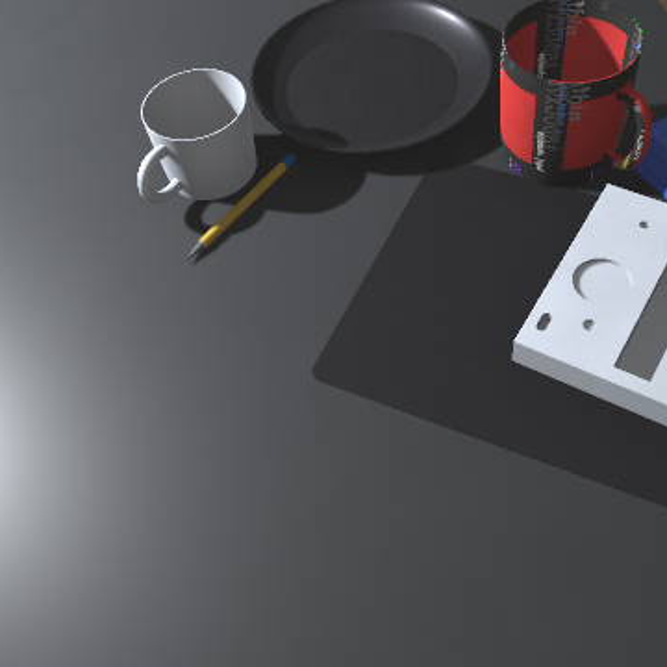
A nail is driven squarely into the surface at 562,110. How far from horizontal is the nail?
1°
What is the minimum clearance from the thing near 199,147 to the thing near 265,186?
1.2 cm
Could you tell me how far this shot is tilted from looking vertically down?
36°
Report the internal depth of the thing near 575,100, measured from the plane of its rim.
10.1 cm
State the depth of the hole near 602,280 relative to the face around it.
0.3 cm
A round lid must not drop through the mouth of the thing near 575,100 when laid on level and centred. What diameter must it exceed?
9.6 cm
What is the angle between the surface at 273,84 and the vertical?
62°
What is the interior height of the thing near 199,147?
6.4 cm
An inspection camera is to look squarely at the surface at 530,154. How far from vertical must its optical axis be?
86°
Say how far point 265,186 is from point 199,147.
6.9 cm
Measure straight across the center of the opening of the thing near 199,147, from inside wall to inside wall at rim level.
8.1 cm
